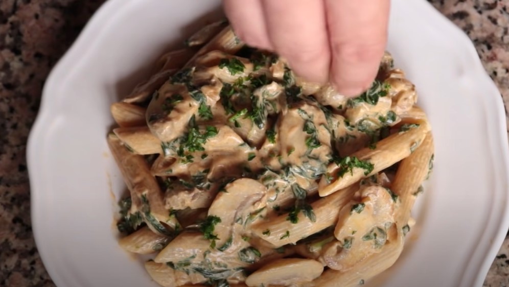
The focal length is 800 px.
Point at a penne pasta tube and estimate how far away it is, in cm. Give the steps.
Pixel: (374, 159)
Edge pixels: (318, 190), (429, 128)
Size in the image = √((429 − 318)² + (190 − 128)²) = 127 px
Physical size ≈ 5.2 cm
Distance from the camera = focal length × physical size / size in the image = 800 × 5.2 / 127 = 32.8 cm
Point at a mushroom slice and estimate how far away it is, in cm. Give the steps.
Pixel: (361, 229)
Edge pixels: (332, 268), (389, 190)
Size in the image = √((389 − 332)² + (268 − 190)²) = 97 px
Physical size ≈ 3.9 cm
Distance from the camera = focal length × physical size / size in the image = 800 × 3.9 / 97 = 32.2 cm
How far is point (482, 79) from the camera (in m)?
0.348
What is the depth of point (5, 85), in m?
0.377
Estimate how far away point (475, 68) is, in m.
0.349
